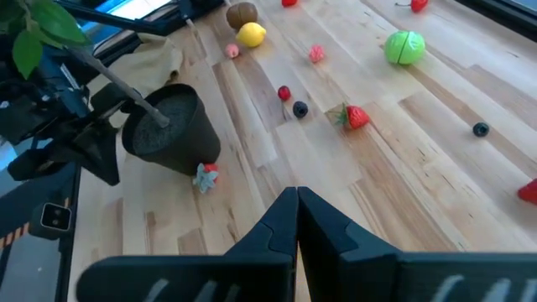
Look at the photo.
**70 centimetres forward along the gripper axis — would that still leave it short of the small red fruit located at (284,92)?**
no

